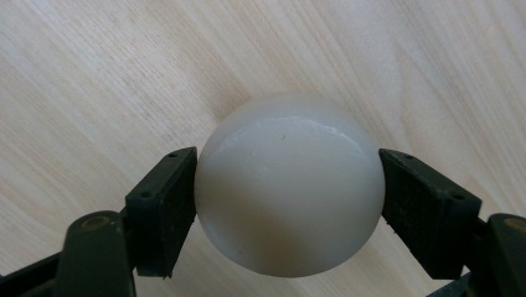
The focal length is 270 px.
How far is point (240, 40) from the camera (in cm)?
12.8
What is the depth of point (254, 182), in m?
0.076
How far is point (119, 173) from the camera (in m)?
0.147
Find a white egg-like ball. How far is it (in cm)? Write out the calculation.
Pixel: (290, 183)
Opposite edges: (195, 185), (383, 185)
Size in pixels = 383 - 195 = 188 px
Physical size ~ 5.6 cm
Depth = focal length * physical size / size in pixels = 270 * 5.6 / 188 = 8.0 cm
